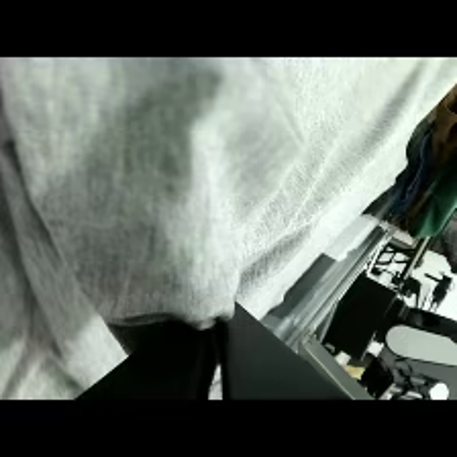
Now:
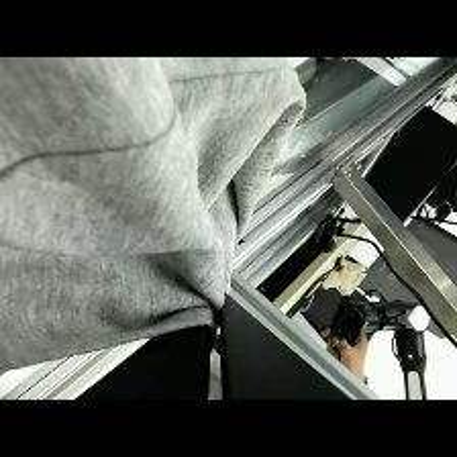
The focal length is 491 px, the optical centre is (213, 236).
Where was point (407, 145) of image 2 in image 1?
[351, 306]
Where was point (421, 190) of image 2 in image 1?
[368, 336]
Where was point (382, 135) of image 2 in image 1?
[330, 308]
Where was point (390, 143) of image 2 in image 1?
[340, 307]
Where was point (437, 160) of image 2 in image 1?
[373, 315]
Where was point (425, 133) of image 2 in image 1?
[362, 297]
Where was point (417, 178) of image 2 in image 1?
[363, 328]
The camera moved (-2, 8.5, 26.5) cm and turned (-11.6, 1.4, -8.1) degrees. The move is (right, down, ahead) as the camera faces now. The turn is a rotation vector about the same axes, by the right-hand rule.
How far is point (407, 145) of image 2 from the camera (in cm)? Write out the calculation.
In image 1: (351, 306)
Lens distortion: small
With the camera's turn undone = (351, 306) rotated by (11.6, -1.4, 8.1) degrees = (333, 224)
Parallax in y = 224 − 145 = 79 px
Pixels from centre = 224 − 236 = -12 px
Depth = (focal length × move down − pixels from centre × move ahead) ÷ parallax = (491 × 8.5 − (-12) × 26.5) ÷ 79 = (4173.5 − (-318)) ÷ 79 = 4491.5 ÷ 79 = 56.9 cm
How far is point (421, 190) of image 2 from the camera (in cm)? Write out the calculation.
In image 1: (368, 336)
Lens distortion: small
With the camera's turn undone = (368, 336) rotated by (11.6, -1.4, 8.1) degrees = (343, 254)
Parallax in x = 343 − 421 = -78 px
Pixels from centre = 343 − 213 = 130 px
Depth = (focal length × move right − pixels from centre × move ahead) ÷ parallax = (491 × (-2) − 130 × 26.5) ÷ (-78) = (-982 − 3445) ÷ (-78) = -4427 ÷ (-78) = 56.8 cm
